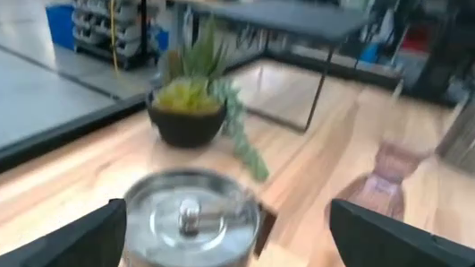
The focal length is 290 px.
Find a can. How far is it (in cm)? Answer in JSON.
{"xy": [194, 214], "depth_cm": 16.0}
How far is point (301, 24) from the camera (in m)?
0.392
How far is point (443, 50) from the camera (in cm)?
54.4
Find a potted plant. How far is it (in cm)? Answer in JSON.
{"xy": [196, 106], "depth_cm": 32.3}
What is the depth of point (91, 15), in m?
3.157
